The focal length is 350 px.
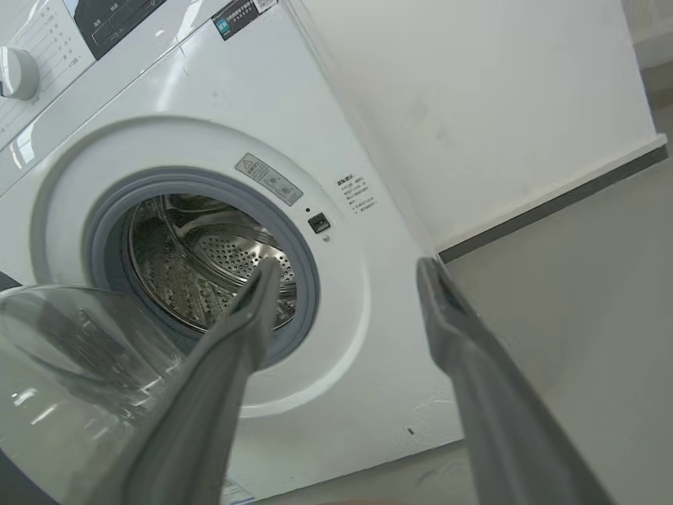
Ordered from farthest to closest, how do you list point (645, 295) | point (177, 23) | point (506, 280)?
point (506, 280), point (645, 295), point (177, 23)

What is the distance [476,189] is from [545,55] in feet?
1.197

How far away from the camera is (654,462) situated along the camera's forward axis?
17.69 inches

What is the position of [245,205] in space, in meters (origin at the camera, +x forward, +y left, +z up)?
(0.445, 0.118, 0.060)

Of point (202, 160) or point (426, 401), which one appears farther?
point (426, 401)

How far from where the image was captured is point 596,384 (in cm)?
57.3

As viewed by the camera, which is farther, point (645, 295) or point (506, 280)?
point (506, 280)

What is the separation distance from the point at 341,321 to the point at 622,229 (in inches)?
29.87

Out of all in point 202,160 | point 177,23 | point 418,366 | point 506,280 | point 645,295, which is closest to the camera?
point 177,23

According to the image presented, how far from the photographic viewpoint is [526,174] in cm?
96.6

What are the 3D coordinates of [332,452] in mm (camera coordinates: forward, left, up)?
(641, 8, -370)

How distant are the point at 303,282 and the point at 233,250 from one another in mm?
476

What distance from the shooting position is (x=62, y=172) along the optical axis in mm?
440

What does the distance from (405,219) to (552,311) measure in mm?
527

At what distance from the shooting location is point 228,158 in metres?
0.419

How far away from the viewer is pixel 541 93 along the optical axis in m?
0.876

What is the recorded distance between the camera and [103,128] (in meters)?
0.404

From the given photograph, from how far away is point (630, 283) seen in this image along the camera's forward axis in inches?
27.01

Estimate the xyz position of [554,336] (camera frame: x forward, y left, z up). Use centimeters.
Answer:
(69.0, -43.8, -16.9)

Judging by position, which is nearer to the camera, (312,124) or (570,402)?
(312,124)

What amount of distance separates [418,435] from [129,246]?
58.0 cm

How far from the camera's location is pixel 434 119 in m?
0.919

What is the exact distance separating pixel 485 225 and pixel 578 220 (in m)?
0.238
